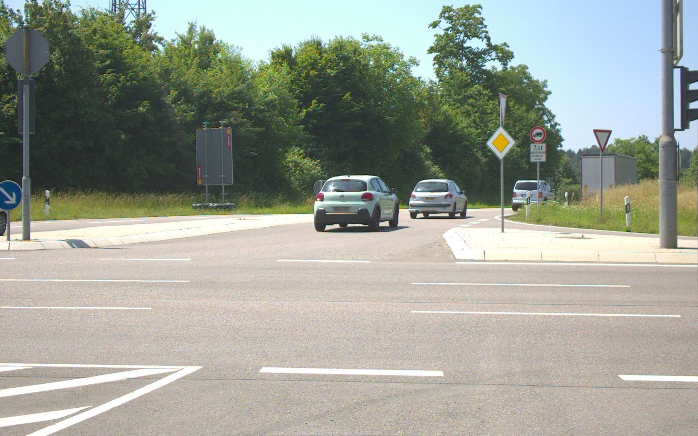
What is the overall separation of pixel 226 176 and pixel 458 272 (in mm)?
41279

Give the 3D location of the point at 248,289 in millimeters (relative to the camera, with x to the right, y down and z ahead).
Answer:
(-1342, 1027, 16989)

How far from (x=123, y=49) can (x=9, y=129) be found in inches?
372

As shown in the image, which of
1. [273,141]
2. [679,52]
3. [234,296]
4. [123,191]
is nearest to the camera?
[234,296]

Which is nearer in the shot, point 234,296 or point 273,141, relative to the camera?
point 234,296

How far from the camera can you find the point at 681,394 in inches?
374

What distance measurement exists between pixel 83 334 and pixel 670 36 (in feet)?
47.6

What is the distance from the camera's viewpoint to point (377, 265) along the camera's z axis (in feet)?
68.7

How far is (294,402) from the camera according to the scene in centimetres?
892

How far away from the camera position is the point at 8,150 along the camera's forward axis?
57.2m

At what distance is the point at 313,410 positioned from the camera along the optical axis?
28.2ft

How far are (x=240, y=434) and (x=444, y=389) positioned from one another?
7.30ft

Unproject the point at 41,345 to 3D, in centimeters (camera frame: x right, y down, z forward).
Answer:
(-285, 123, 1165)

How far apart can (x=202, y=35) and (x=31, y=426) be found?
6708 centimetres

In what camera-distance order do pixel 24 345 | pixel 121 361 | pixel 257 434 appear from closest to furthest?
pixel 257 434 < pixel 121 361 < pixel 24 345

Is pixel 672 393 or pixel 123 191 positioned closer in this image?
pixel 672 393

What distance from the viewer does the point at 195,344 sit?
11740mm

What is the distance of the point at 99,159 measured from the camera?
60316 mm

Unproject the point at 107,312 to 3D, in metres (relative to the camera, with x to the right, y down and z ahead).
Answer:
(-2.72, 1.12, 14.14)

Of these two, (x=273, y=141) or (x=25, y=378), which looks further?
(x=273, y=141)

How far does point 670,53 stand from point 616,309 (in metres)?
9.54

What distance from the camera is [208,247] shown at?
25653 mm

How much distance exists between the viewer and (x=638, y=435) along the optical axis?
7.86m
